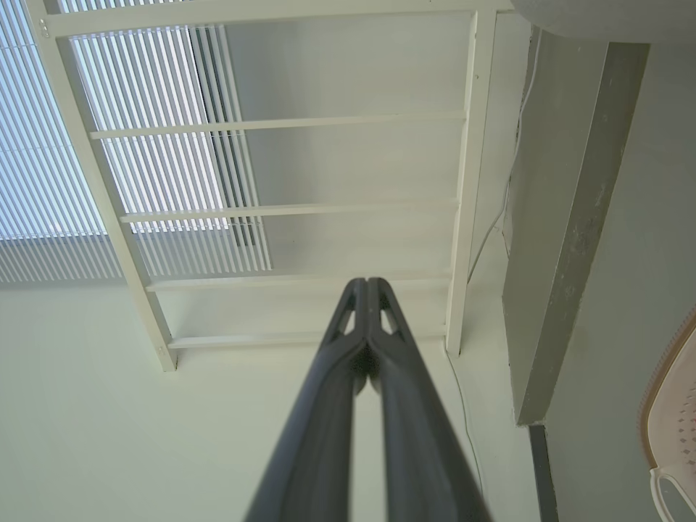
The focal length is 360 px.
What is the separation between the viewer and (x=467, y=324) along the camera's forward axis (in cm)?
103.8

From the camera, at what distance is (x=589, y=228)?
2.226 ft

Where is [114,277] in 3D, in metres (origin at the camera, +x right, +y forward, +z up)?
(-0.767, 1.166, -0.054)

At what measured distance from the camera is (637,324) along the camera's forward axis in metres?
0.60

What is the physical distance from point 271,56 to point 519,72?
24.49 inches

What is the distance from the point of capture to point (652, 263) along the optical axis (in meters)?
0.56

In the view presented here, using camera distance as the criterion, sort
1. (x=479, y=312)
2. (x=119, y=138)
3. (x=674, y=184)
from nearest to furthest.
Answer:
(x=674, y=184) → (x=119, y=138) → (x=479, y=312)

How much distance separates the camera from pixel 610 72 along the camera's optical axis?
547mm

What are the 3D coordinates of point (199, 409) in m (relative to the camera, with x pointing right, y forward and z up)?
(-0.422, 1.005, -0.423)

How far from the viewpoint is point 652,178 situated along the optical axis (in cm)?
54.9

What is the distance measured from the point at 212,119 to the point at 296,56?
27.7 centimetres

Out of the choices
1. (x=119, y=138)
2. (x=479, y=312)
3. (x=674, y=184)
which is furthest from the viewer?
(x=479, y=312)

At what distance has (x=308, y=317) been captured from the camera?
1.07 m

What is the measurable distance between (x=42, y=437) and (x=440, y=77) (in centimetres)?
149.5

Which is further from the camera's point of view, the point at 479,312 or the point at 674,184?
the point at 479,312

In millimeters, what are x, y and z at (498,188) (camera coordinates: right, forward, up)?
(430, 999, 206)

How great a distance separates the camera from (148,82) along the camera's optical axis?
2.604ft

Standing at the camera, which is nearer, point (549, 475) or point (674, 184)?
point (674, 184)

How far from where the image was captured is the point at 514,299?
0.96m

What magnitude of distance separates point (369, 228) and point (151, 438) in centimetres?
86.4

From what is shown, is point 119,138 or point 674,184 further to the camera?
point 119,138

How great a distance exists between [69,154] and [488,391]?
4.498 ft

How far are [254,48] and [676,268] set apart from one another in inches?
38.90
